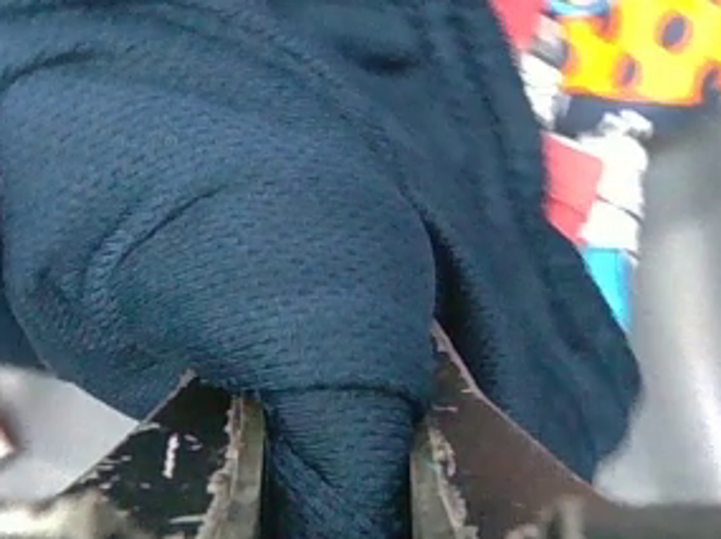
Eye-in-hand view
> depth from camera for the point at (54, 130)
about 4.1 inches
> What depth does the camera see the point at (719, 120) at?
about 14.6 inches
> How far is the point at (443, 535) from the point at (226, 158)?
about 1.9 inches
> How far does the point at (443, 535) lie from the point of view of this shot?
about 2.7 inches
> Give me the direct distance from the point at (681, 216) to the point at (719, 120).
about 1.5 inches
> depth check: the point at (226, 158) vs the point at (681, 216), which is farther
the point at (681, 216)
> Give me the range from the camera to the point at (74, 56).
about 4.3 inches
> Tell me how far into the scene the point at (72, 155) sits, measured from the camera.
about 4.1 inches
